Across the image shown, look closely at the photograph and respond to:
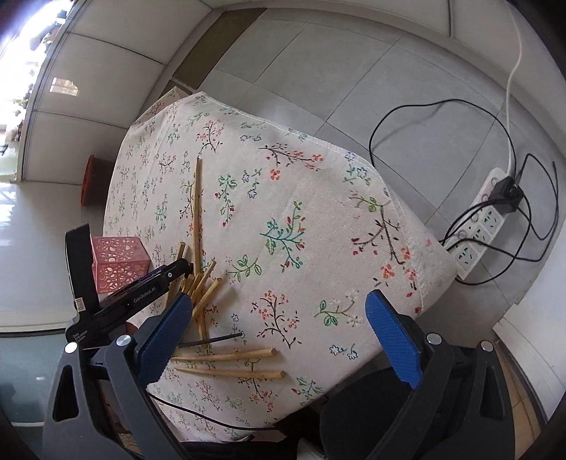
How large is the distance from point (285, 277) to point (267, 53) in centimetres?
70.3

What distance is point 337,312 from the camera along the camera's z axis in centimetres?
15.6

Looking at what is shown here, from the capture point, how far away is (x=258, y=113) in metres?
0.54

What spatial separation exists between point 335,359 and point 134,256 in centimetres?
32.9

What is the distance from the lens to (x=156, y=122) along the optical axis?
334mm

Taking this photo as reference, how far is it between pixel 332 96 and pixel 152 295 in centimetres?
51.0

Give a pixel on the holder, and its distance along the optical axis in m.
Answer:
(119, 258), 0.273 m

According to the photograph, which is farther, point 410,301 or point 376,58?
point 376,58

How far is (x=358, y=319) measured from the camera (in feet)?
0.48

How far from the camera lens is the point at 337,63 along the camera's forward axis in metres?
0.41

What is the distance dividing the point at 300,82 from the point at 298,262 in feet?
1.66

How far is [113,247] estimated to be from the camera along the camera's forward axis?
283 millimetres

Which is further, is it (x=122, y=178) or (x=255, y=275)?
(x=122, y=178)

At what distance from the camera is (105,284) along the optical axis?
0.26m

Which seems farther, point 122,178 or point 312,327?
point 122,178

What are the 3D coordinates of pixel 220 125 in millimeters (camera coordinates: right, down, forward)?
(-70, -129, 232)

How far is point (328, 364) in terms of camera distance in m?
0.16

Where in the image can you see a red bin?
[94, 177]

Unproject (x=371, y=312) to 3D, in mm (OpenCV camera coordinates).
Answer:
(49, 42, 104)
